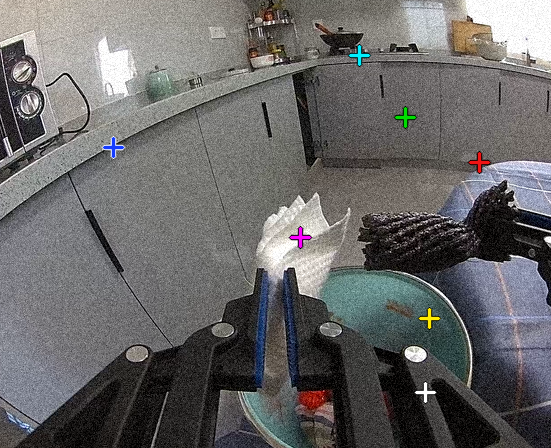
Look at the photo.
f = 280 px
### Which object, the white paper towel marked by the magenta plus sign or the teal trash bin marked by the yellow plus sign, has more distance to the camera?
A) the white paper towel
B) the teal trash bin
B

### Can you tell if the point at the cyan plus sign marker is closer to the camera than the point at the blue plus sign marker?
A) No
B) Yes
A

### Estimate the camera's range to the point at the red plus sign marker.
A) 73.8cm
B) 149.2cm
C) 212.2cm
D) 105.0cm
B

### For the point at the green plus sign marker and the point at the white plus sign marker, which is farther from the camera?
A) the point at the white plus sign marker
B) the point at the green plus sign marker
B

